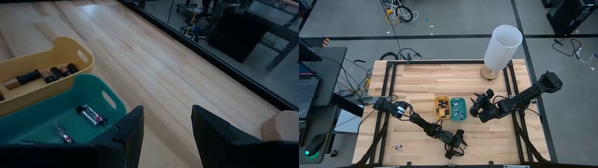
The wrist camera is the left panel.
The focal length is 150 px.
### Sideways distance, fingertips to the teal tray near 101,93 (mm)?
82 millimetres to the left.

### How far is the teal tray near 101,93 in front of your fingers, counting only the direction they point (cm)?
10.6 centimetres.

